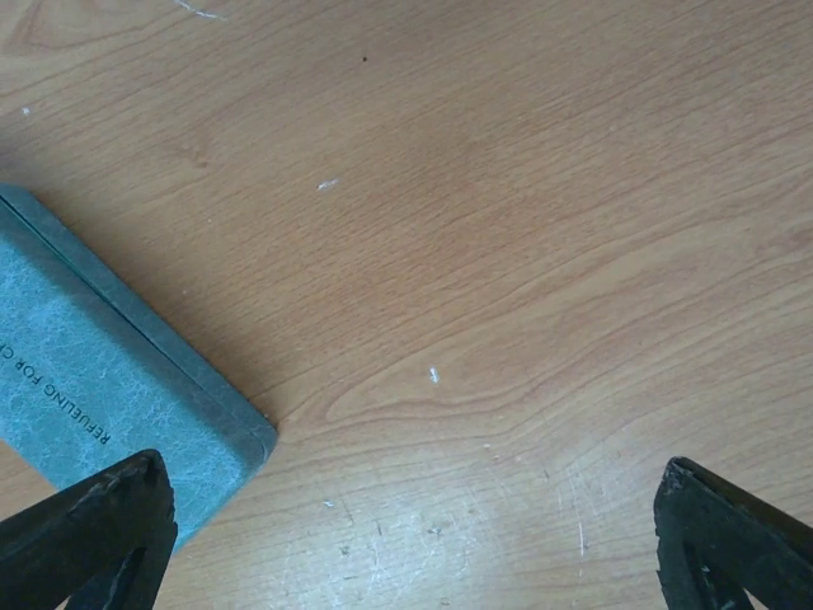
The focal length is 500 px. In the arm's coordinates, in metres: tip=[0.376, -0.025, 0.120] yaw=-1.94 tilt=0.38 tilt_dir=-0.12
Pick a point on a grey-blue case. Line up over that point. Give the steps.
Grey-blue case: pixel (103, 384)
Spot straight below the gripper: (441, 350)
Error right in the image ~ -0.124 m
Error up in the image ~ -0.007 m
Image right, in the arm's axes = (cos(yaw), sin(yaw)) = (cos(-1.94), sin(-1.94)) = (-0.361, -0.933)
Image up, in the arm's axes = (-sin(yaw), cos(yaw)) = (0.933, -0.361)
Move = error right * image right + error up * image up = -0.124 * (-0.361, -0.933) + (-0.007) * (0.933, -0.361) = (0.038, 0.118) m
New position = tip + move = (0.376, -0.025) + (0.038, 0.118) = (0.414, 0.093) m
Length of the move = sqrt(0.038**2 + 0.118**2) = 0.124 m
Lined up before the move (within 0.02 m)? 0.124 >= 0.02, so no
